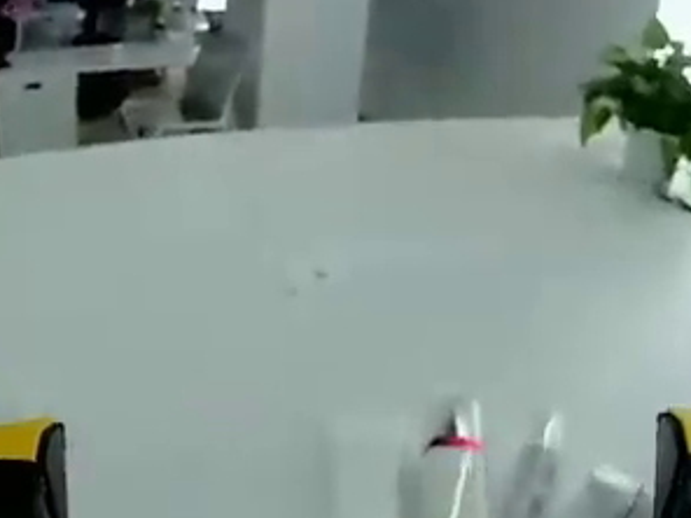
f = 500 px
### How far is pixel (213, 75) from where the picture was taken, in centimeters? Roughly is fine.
Roughly 188 centimeters.

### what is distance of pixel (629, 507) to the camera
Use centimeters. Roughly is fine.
Roughly 25 centimeters.

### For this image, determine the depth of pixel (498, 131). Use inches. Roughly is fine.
Roughly 50 inches.

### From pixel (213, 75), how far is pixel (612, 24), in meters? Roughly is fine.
Roughly 2.06 meters.

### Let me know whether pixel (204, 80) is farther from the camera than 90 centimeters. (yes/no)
Yes.

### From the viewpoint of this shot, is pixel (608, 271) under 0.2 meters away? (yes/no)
No.

